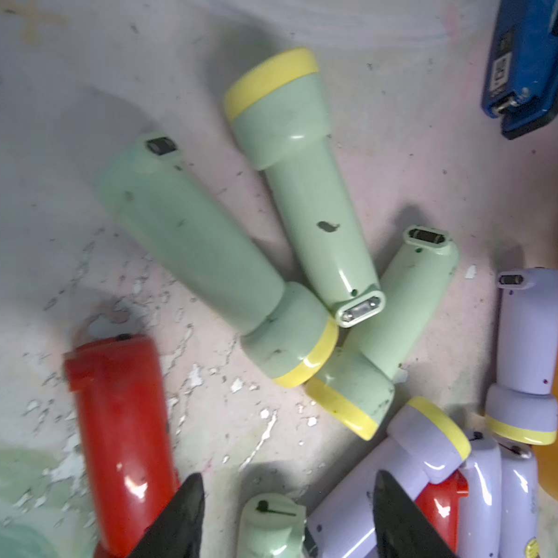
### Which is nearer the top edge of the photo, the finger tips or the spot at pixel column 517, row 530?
The finger tips.

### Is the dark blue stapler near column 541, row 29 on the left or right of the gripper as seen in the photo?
Right.

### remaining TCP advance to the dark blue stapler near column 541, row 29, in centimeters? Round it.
About 18 centimeters.

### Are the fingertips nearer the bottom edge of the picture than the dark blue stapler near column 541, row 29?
Yes.

